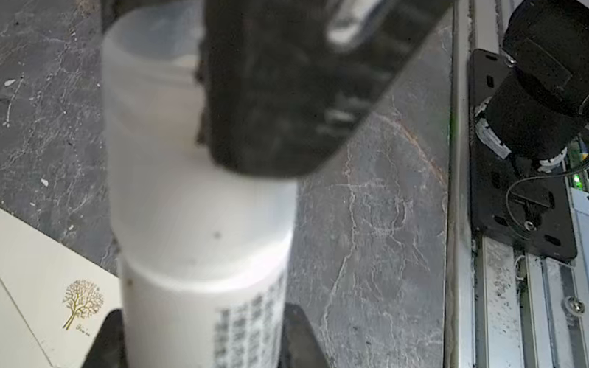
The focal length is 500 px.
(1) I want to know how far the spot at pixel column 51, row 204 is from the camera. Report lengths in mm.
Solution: 336 mm
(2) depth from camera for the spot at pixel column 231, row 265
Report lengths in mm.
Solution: 64 mm
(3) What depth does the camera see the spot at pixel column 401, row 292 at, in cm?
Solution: 37.3 cm
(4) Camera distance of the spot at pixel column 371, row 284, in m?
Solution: 0.371 m
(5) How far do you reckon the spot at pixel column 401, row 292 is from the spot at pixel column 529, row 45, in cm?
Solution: 18.2 cm
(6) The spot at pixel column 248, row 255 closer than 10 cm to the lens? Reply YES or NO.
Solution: YES
